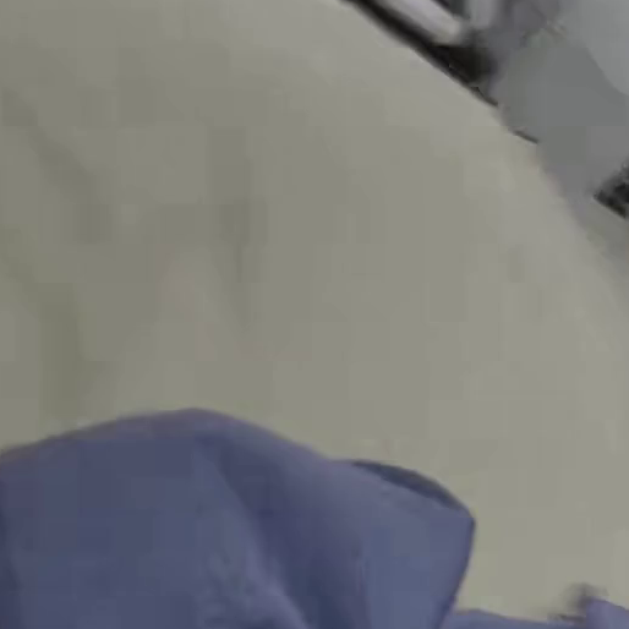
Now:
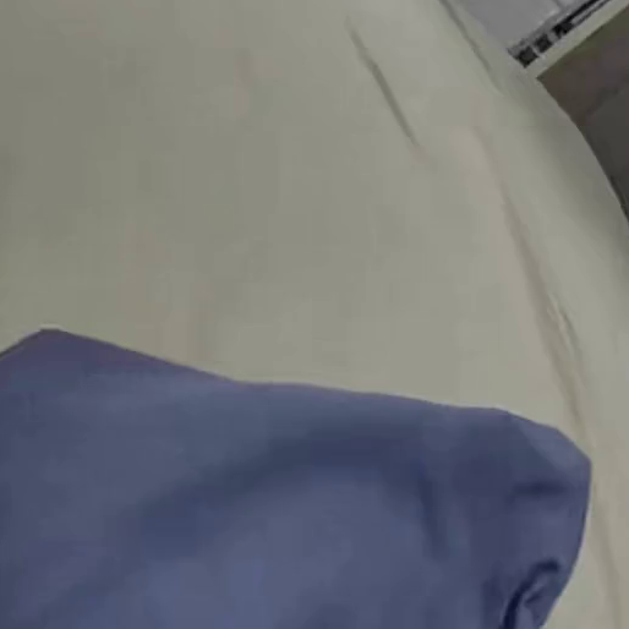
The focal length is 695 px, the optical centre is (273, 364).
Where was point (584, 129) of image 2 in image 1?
out of view
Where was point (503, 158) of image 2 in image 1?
[609, 327]
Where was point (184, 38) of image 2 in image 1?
[398, 281]
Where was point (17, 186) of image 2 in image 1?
[344, 412]
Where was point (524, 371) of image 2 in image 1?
out of view
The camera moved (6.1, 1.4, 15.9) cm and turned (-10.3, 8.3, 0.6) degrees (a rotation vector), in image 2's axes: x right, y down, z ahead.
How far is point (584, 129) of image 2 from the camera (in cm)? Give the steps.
Match in image 1: out of view, so can't triangulate
Depth by eye ≈ 115.6 cm
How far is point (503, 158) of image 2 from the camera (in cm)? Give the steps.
Match in image 1: (609, 327)
Lens distortion: too large to triangulate
Depth by eye ≈ 65.0 cm
